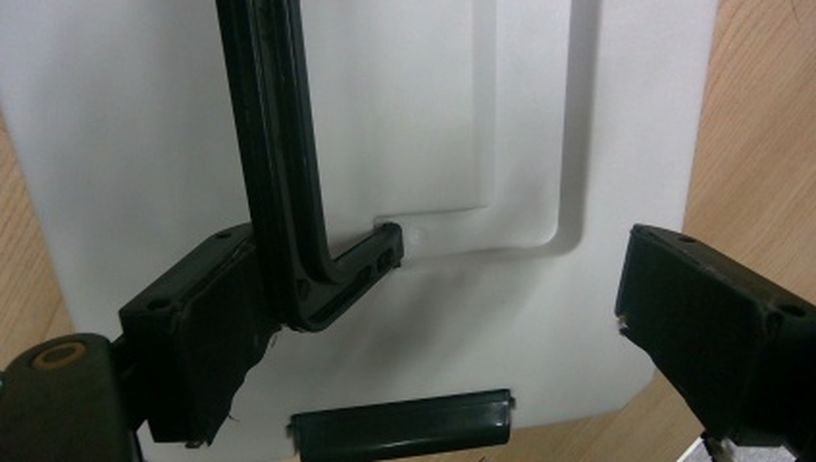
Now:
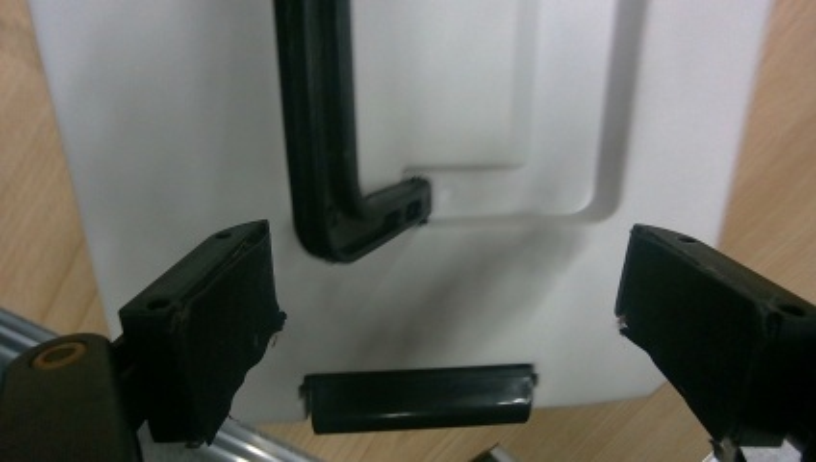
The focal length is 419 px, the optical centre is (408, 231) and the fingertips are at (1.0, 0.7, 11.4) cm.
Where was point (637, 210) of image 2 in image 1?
[600, 241]
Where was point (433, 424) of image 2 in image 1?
[419, 452]
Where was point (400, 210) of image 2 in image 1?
[372, 264]
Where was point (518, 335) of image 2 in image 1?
[494, 362]
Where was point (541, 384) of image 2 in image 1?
[518, 407]
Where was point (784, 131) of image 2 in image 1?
[734, 152]
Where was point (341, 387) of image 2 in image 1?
[327, 423]
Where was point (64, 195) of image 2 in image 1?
[40, 252]
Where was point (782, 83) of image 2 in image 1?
[731, 107]
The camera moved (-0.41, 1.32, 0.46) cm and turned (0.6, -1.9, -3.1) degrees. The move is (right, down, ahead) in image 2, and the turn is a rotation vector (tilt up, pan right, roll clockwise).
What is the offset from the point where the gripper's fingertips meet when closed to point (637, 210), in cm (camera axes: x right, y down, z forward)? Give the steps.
Match in image 1: (600, 241)
Lens distortion: small
With the camera's turn undone = (600, 241) rotated by (-0.6, 1.9, 3.1) degrees = (616, 257)
Disparity in y = 257 - 210 = 47 px
Pixels from centre = 257 - 231 = 26 px
Depth = (focal length * move down - pixels from centre * move ahead) / disparity = (419 * 1.32 - 26 * 0.46) / 47 = (553.08 - 11.96) / 47 = 541.12 / 47 = 11.5 cm
Right of the camera = (x - centre x) * depth / focal length = (637 - 408) * 11.5 / 419 = 6.3 cm
Down from the camera = (y - centre y) * depth / focal length = (210 - 231) * 11.5 / 419 = -0.6 cm
Offset = (right, down, depth) - fingertips = (6.3, -0.6, 11.5) - (1.0, 0.7, 11.4) = (5.3, -1.3, 0.1) cm
Would closing now pinch that exact spot? no
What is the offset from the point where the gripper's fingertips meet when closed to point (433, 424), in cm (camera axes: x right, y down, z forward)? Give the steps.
Match in image 1: (419, 452)
Lens distortion: small
With the camera's turn undone = (419, 452) rotated by (-0.6, 1.9, 3.1) degrees = (421, 459)
Disparity in y = 459 - 424 = 35 px
Pixels from centre = 459 - 231 = 228 px
Depth = (focal length * move down - pixels from centre * move ahead) / disparity = (419 * 1.32 - 228 * 0.46) / 35 = (553.08 - 104.88) / 35 = 448.2 / 35 = 12.8 cm
Right of the camera = (x - centre x) * depth / focal length = (433 - 408) * 12.8 / 419 = 0.8 cm
Down from the camera = (y - centre y) * depth / focal length = (424 - 231) * 12.8 / 419 = 5.9 cm
Offset = (right, down, depth) - fingertips = (0.8, 5.9, 12.8) - (1.0, 0.7, 11.4) = (-0.2, 5.2, 1.4) cm
Would closing now pinch that exact spot? no
